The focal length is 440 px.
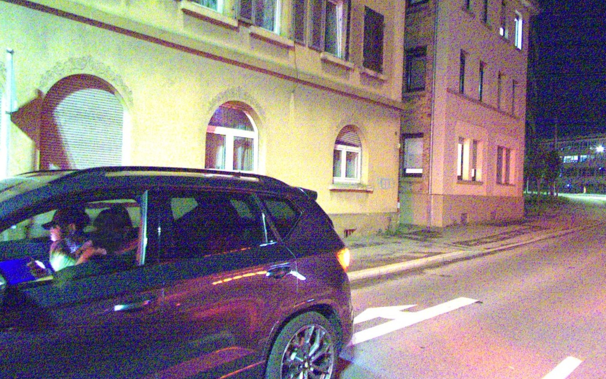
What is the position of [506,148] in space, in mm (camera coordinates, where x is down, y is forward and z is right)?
(-1840, 21254, 9330)

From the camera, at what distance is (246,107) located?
944 cm

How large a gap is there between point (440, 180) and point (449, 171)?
460mm

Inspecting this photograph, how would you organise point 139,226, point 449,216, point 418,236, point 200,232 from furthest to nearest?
point 449,216 > point 418,236 > point 200,232 > point 139,226

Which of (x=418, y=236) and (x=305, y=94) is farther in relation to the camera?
(x=418, y=236)

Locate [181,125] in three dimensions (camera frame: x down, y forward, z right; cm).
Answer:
(-112, 799, -224)

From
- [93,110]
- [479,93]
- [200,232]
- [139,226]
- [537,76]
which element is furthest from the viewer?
[537,76]

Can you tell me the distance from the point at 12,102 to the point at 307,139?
21.2ft

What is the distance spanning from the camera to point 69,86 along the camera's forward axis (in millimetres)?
6679

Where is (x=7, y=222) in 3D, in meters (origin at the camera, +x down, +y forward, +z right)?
(0.14, 1.86, -1.30)

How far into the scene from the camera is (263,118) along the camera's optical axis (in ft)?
31.3

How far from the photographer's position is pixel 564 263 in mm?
9520

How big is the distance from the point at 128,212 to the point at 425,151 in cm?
1519

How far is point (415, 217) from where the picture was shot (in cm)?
1672

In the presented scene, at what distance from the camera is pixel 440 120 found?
16.2 metres

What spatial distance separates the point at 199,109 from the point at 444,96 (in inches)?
417

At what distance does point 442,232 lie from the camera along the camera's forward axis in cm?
1416

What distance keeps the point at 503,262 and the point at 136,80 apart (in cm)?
790

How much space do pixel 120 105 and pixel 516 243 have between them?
10859 mm

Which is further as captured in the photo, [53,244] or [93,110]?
[93,110]

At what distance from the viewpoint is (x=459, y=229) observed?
590 inches

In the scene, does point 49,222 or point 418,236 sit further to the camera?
point 418,236

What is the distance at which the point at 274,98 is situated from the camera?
383 inches
